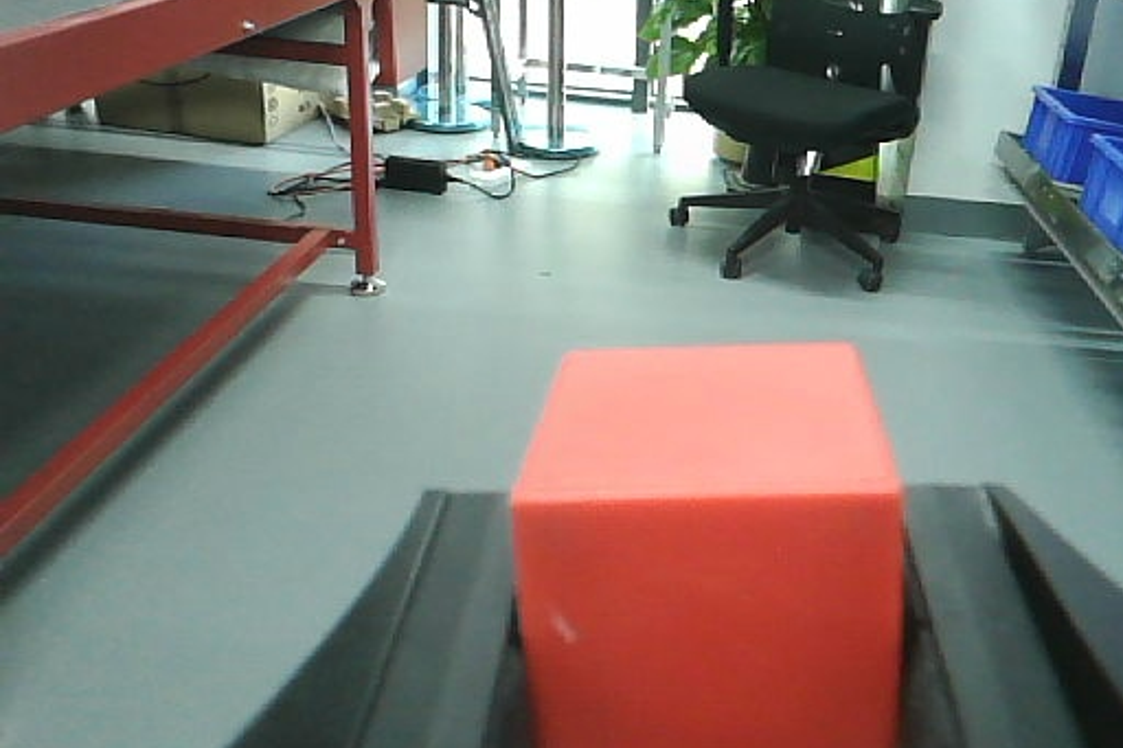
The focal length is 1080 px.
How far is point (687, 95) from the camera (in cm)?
275.6
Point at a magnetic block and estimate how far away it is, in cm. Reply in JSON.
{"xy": [709, 492], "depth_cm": 8.8}
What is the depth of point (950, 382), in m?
2.362
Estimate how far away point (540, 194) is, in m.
3.288
